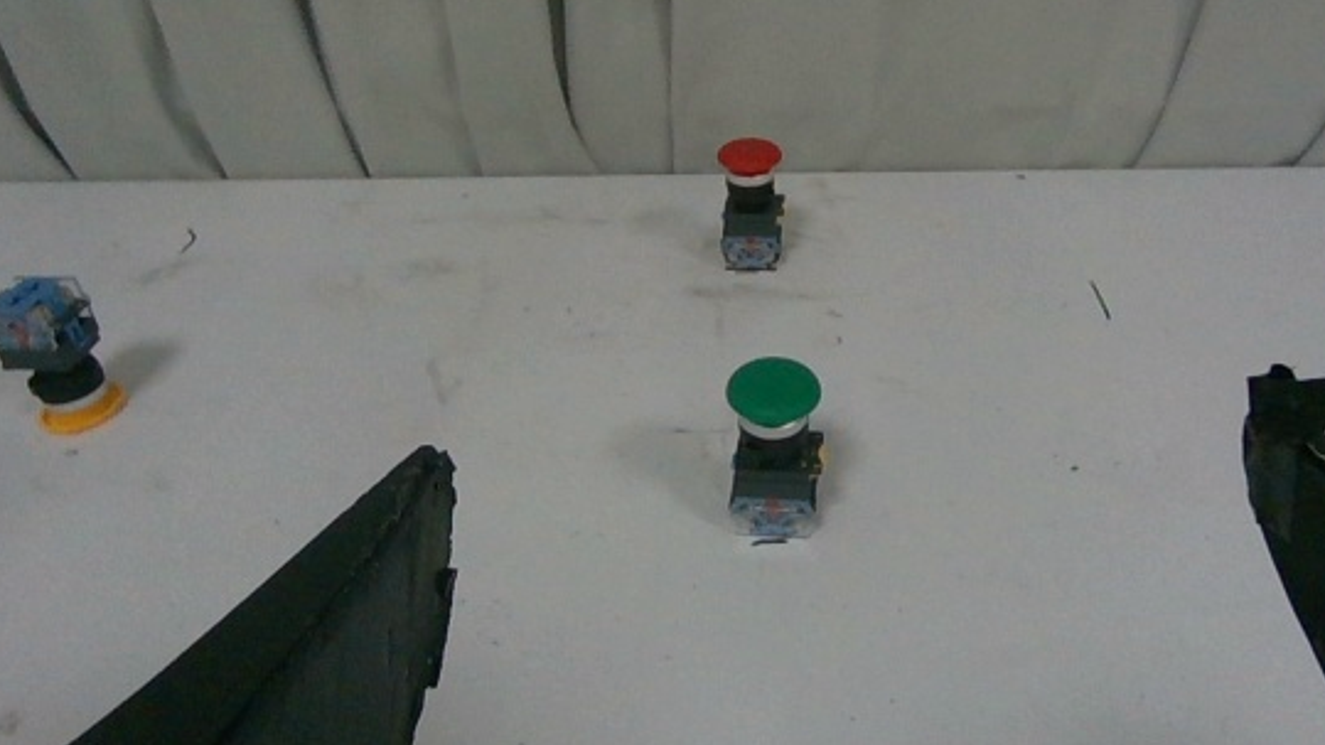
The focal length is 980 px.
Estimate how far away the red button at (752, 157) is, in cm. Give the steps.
Actual span ≈ 3.6 cm
Edge pixels: (719, 157), (780, 157)
Apparent span = 780 - 719 = 61 px
Distance = focal length * actual span / apparent span = 980 * 3.6 / 61 = 57.8 cm
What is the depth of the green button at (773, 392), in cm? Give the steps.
Actual span ≈ 3.8 cm
Edge pixels: (726, 392), (819, 392)
Apparent span = 819 - 726 = 93 px
Distance = focal length * actual span / apparent span = 980 * 3.8 / 93 = 40.0 cm
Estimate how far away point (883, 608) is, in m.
0.393
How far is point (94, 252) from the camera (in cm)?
64.5
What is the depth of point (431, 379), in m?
0.525
